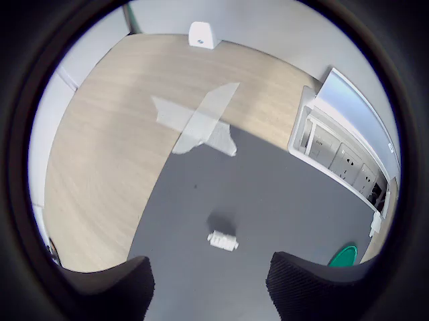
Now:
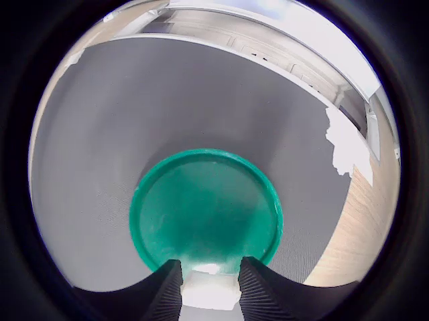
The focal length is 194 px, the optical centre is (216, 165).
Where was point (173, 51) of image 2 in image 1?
[345, 199]
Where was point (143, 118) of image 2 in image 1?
[335, 239]
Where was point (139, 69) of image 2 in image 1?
[333, 212]
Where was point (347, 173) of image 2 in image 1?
[372, 234]
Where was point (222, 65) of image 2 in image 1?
[357, 207]
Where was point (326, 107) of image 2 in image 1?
[374, 212]
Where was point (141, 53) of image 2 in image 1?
[332, 197]
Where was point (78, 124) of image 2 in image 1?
[297, 247]
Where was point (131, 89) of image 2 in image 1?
[331, 225]
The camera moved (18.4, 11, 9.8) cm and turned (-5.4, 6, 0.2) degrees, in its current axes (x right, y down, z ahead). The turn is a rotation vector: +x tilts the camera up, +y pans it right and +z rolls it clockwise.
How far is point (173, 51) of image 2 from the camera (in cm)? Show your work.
Match in image 1: (345, 199)
Lens distortion: too large to triangulate
Depth by eye ≈ 10.8 cm
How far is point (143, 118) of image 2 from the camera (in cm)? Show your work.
Match in image 1: (335, 239)
Lens distortion: too large to triangulate
Depth by eye ≈ 10.2 cm
